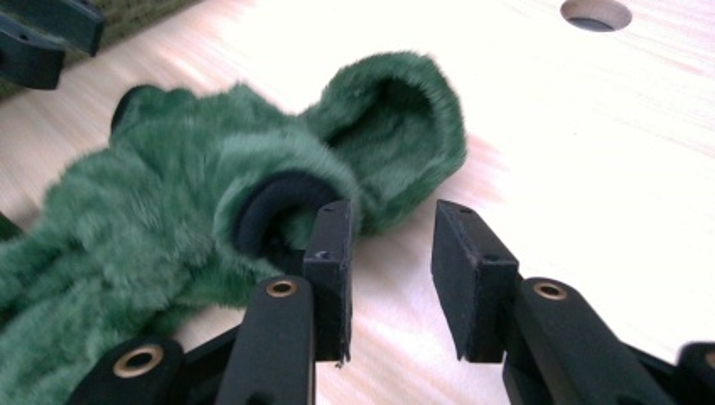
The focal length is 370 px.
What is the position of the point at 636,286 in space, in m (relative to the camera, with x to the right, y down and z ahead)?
(0.126, 0.038, 0.164)

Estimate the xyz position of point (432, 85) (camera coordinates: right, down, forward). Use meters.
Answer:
(0.033, -0.051, 0.161)

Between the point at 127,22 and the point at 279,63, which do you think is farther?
the point at 127,22

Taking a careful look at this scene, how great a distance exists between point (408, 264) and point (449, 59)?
0.156 meters

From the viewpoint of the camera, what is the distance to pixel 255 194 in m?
0.120

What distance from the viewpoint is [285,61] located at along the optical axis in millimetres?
269

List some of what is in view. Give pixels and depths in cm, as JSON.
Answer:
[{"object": "dark-lined cuff", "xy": [274, 210], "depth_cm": 12.2}, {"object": "hood", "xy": [397, 140], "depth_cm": 19.4}]

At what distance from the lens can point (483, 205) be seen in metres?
0.193

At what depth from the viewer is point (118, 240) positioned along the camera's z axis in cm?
15.0

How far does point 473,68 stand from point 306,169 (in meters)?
0.180

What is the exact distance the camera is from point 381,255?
0.182 meters

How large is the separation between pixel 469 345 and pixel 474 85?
0.203 metres

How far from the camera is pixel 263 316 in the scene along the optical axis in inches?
2.41

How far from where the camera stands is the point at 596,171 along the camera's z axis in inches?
7.80

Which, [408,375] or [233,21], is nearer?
[408,375]

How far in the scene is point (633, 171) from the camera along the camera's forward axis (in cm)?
19.6

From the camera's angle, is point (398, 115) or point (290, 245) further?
point (398, 115)

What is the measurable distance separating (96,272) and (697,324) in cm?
26.0
